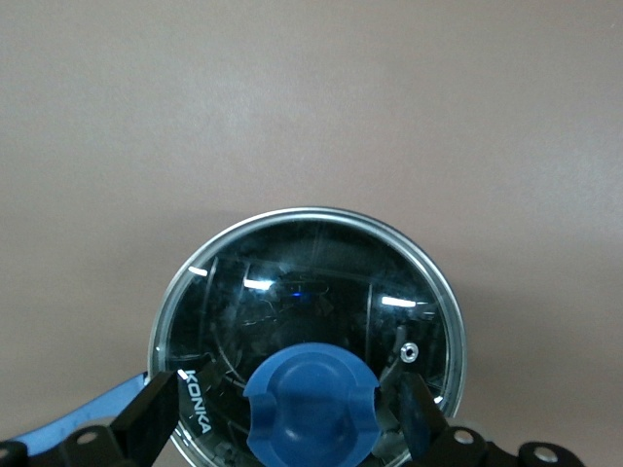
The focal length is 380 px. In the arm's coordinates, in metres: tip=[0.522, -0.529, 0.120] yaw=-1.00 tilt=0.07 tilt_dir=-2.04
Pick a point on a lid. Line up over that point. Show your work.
Lid: at (295, 276)
Going straight down, the gripper lands at: (290, 380)
Offset right in the image: about 0.002 m
Offset up in the image: about 0.037 m
Image right, in the arm's axes = (cos(yaw), sin(yaw)) = (cos(-1.00), sin(-1.00)) = (0.540, -0.841)
Image up, in the arm's axes = (-sin(yaw), cos(yaw)) = (0.841, 0.540)
Move = offset right * image right + offset up * image up = 0.002 * (0.540, -0.841) + 0.037 * (0.841, 0.540) = (0.032, 0.018) m
Target = tip + move = (0.522, -0.529) + (0.032, 0.018) = (0.554, -0.511) m
Length of the move = sqrt(0.032^2 + 0.018^2) = 0.037 m
Already lined up (within 0.02 m)? 0.037 >= 0.02, so no
